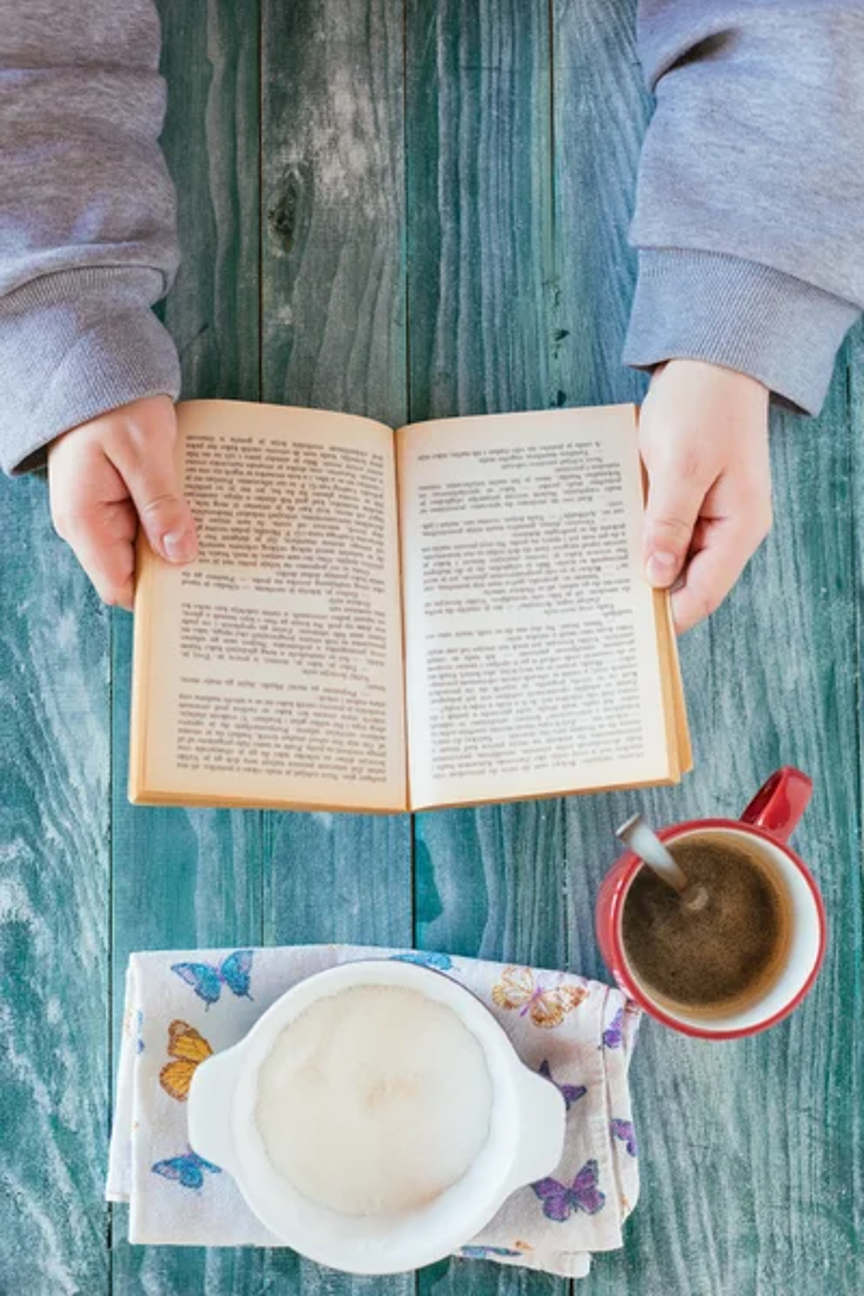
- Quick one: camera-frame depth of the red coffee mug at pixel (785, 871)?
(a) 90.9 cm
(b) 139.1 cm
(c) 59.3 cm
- (a)
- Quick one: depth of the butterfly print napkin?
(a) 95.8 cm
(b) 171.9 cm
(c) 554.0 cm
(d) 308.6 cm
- (a)
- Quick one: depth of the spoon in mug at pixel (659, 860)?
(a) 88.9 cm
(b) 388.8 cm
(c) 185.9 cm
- (a)
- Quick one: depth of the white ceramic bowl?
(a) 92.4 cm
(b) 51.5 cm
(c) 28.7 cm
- (a)
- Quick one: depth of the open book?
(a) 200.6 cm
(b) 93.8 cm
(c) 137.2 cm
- (b)
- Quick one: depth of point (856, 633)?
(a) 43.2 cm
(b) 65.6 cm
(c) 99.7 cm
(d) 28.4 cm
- (c)
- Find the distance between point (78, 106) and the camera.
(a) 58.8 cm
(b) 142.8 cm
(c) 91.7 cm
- (c)
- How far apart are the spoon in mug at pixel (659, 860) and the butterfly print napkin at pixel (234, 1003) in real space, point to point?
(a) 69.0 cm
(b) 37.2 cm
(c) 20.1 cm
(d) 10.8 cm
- (c)
